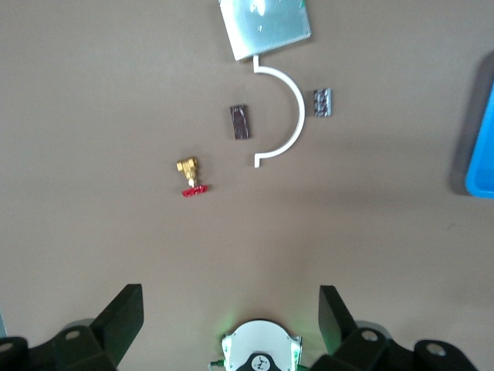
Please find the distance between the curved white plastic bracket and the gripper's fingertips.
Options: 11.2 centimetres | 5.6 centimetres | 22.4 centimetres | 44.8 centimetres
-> 44.8 centimetres
